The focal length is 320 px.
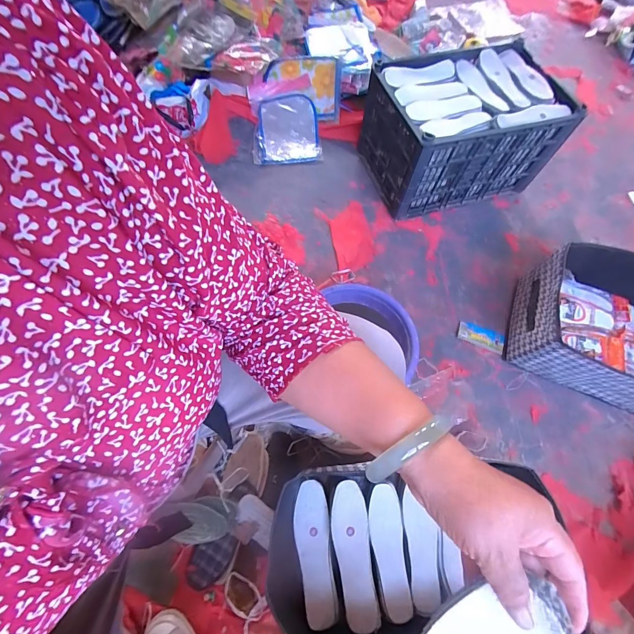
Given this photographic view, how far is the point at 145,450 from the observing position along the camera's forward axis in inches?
9.11

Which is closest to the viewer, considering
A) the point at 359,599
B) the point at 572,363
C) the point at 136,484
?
the point at 136,484

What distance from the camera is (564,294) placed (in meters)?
0.859

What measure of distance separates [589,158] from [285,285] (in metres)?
1.459

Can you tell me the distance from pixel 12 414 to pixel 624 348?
3.743 ft

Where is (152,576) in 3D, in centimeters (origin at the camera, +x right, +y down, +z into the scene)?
(-32.1, 50.5, 63.1)

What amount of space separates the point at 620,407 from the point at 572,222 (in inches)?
24.07

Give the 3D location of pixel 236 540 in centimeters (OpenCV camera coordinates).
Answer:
(-16.1, 44.6, 64.6)

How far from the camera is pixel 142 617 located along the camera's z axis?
0.613 m

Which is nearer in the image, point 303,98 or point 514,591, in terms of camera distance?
point 514,591

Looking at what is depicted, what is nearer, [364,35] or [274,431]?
[274,431]

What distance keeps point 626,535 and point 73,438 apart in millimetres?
1039

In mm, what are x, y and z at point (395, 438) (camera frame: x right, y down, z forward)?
(56, 87, 230)

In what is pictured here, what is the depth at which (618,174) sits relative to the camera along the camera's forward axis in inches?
45.87

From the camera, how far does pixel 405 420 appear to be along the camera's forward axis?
232mm

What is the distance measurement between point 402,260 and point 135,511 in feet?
2.879

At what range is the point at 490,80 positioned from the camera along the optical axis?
3.022 ft

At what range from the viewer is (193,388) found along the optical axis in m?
0.254

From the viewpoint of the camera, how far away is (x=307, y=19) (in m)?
1.341

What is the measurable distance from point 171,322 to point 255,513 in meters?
0.579

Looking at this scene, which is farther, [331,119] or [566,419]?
[331,119]

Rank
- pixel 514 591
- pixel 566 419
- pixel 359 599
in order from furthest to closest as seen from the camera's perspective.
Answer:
pixel 566 419, pixel 359 599, pixel 514 591

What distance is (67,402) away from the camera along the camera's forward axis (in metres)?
0.171
